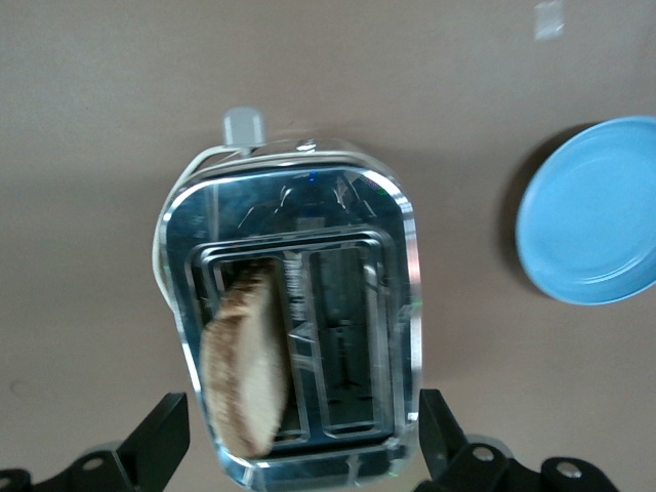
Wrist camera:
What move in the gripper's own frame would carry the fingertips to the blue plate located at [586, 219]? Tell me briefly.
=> Go 11 inches right, 3 inches up and 10 inches forward.
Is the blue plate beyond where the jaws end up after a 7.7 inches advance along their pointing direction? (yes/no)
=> yes
